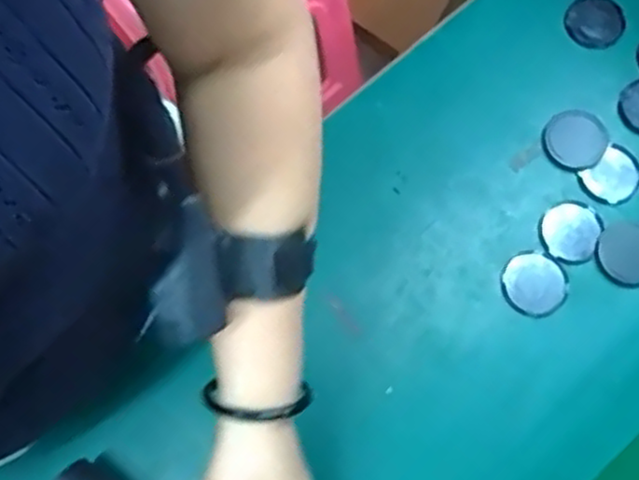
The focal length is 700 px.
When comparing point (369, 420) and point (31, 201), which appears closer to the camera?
point (31, 201)

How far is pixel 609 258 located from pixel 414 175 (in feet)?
0.549

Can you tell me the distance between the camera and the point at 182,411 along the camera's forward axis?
51.6 cm

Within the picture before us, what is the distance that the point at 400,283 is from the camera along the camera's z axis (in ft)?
1.791

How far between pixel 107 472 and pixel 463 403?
0.859 feet

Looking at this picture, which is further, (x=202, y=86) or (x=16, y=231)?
(x=202, y=86)

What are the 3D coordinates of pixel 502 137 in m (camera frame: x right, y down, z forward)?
(0.153, -0.086, 0.587)

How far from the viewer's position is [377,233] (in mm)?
561

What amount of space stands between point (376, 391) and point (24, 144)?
14.92 inches

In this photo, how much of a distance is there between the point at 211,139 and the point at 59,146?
13.8cm

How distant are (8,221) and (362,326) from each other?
14.13 inches

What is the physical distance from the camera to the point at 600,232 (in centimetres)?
55.6

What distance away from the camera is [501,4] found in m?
0.615

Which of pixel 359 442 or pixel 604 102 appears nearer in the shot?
pixel 359 442

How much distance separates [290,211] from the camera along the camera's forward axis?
1.213 ft

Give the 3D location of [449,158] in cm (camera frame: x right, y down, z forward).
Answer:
(10.8, -6.8, 58.1)

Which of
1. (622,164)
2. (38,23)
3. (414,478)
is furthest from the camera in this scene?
(622,164)

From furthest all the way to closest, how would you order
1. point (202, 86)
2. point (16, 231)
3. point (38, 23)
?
point (202, 86), point (16, 231), point (38, 23)

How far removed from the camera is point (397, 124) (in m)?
0.588

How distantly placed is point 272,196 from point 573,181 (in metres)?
0.313

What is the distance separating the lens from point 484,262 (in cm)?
55.4

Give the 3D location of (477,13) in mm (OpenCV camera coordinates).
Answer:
(138, -198, 612)

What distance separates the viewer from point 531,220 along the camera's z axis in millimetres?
564
